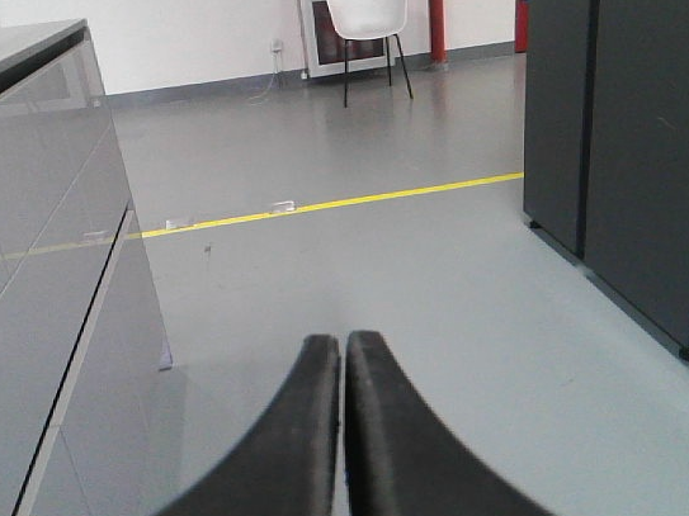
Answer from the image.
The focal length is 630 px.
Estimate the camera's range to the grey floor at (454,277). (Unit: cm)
About 197.3 centimeters.
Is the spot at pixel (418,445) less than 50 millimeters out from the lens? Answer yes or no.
No.
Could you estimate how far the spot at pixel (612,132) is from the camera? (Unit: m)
About 1.603 meters.
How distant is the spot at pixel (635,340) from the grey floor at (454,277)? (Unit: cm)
About 55.0 centimeters.
